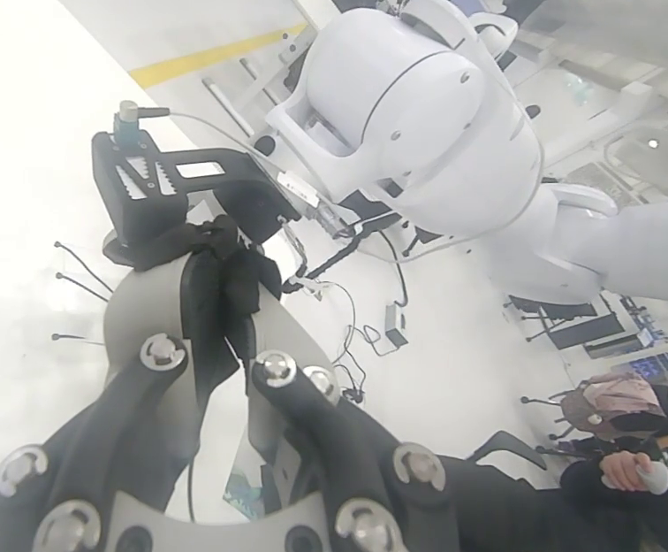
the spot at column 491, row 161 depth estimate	0.31 m
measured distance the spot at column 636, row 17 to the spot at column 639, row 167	1.79 m
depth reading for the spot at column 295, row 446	0.08 m
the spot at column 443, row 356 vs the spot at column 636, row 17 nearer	the spot at column 443, row 356
